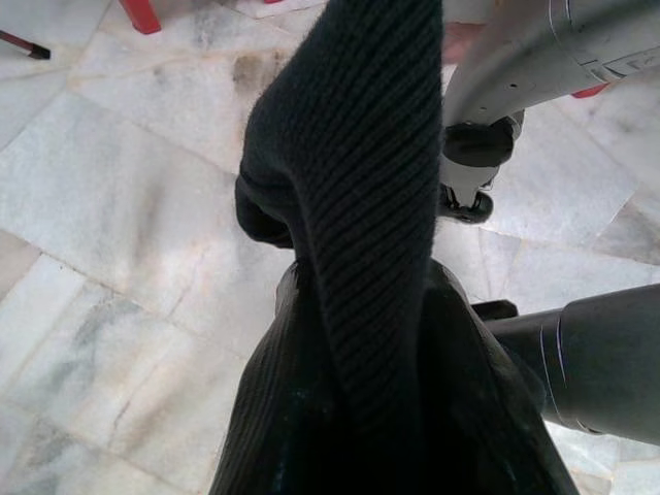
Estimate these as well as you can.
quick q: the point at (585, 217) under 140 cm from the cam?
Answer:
yes
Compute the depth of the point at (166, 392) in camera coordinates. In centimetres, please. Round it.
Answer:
79
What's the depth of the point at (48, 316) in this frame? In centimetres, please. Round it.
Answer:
82
